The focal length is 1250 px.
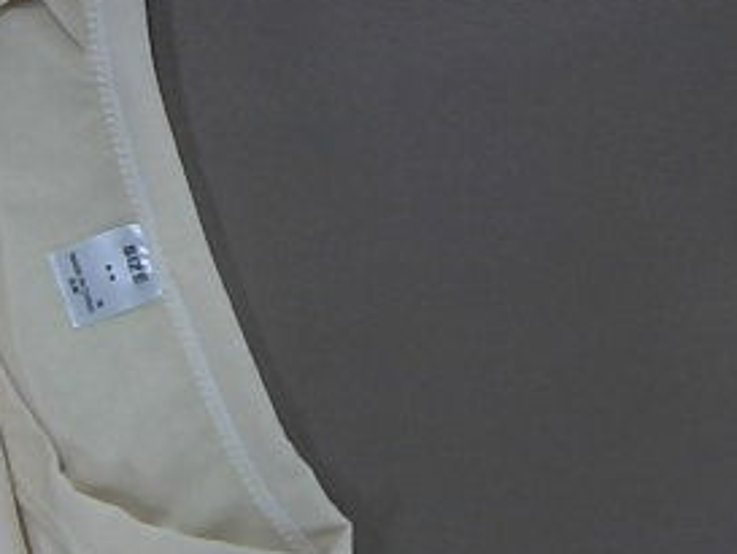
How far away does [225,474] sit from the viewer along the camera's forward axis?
1.050ft

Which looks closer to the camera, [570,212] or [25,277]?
[570,212]

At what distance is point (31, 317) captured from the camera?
1.066ft

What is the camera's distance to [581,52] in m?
0.295

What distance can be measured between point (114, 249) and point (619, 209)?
0.413 ft

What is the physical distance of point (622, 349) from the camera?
302 millimetres

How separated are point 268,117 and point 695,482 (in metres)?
0.137

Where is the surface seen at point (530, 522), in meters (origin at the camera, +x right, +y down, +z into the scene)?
(0.040, 0.060, 0.311)

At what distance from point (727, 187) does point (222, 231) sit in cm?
12.5

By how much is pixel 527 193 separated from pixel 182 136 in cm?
8.7

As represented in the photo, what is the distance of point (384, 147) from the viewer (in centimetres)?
30.7

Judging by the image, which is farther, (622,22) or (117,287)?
(117,287)

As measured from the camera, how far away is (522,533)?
311 millimetres

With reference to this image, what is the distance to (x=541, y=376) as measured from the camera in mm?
306

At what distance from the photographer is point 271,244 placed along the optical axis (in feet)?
1.031

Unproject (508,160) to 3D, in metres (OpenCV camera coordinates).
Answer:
(0.034, -0.028, 0.302)

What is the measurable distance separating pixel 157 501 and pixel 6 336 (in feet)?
0.186

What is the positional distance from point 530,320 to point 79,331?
11.3 centimetres

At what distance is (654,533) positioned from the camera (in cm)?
30.5

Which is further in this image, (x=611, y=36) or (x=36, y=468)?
(x=36, y=468)

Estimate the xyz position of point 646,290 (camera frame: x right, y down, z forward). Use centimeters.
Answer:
(6.7, 0.3, 29.9)
